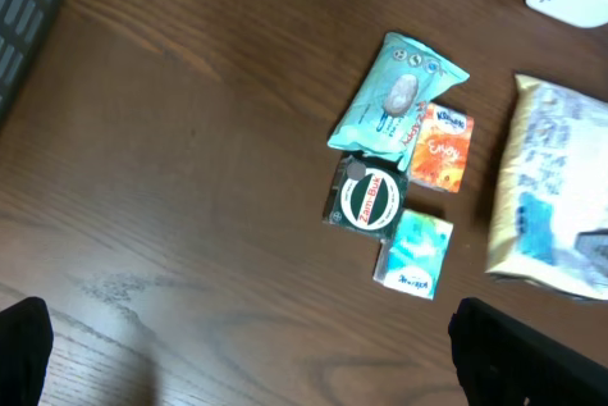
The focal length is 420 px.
How far should the jaws open to grab the small orange packet? (Unit: meters) Format: JSON
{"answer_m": 0.048}
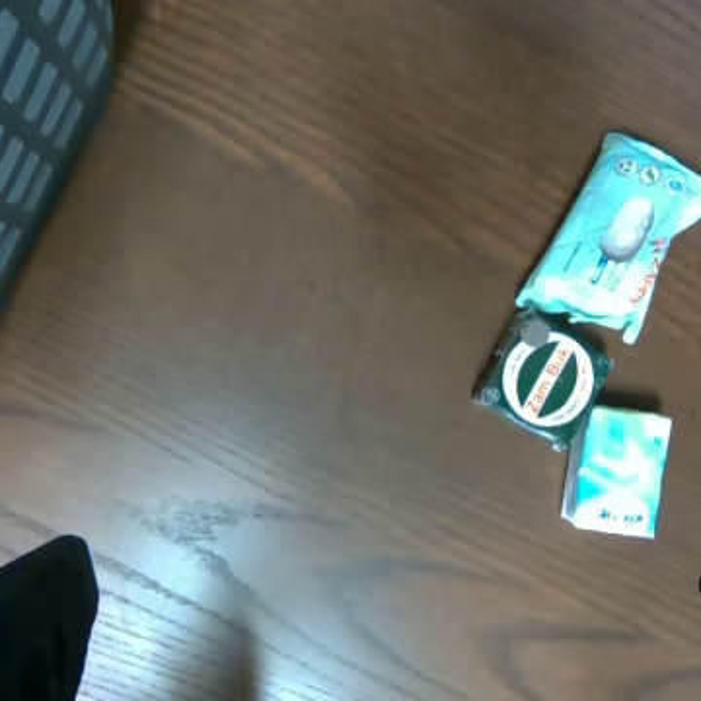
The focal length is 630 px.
How far should the jaws open to grab the green packet @ (542, 378)? (Unit: meters) Format: JSON
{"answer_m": 0.067}
